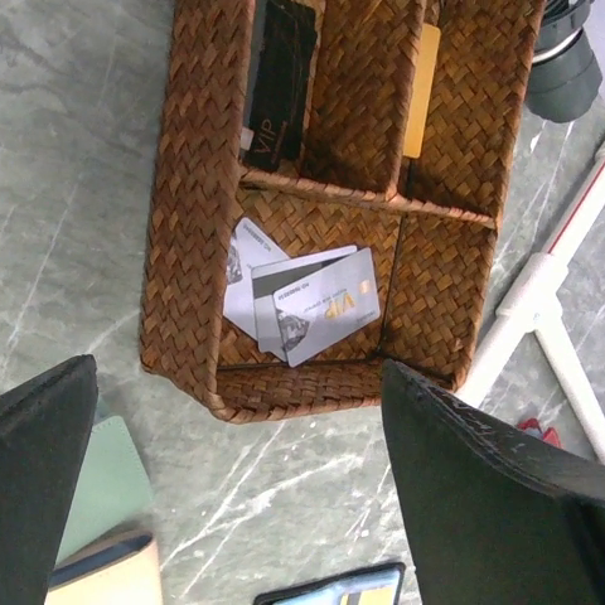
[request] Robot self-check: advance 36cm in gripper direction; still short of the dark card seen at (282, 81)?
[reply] No
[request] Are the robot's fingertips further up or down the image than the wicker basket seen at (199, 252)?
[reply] In the image, the robot's fingertips appear further down.
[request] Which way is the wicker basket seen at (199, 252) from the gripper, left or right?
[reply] Confirmed: left.
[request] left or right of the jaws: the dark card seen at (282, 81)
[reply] Going by the photo, right.
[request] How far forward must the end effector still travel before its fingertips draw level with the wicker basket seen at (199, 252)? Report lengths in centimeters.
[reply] Estimated 8.9cm.
